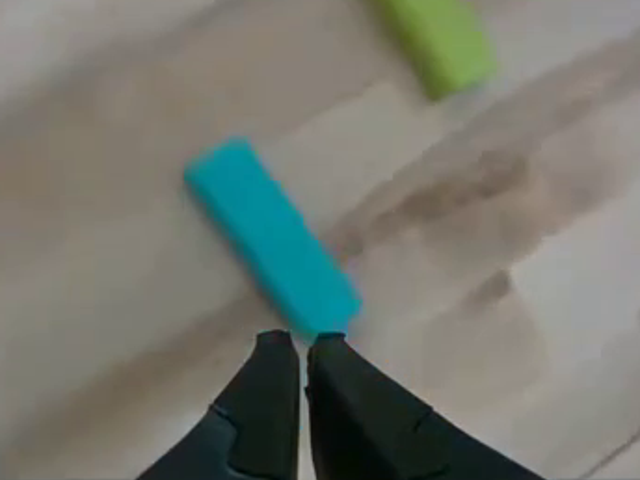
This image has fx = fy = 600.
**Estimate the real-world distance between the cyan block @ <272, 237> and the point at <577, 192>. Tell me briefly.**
Approximately 0.134 m.

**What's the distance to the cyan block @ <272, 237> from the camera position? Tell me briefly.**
Approximately 0.210 m.

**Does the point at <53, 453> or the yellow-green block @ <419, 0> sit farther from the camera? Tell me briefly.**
The yellow-green block @ <419, 0> sits farther back.

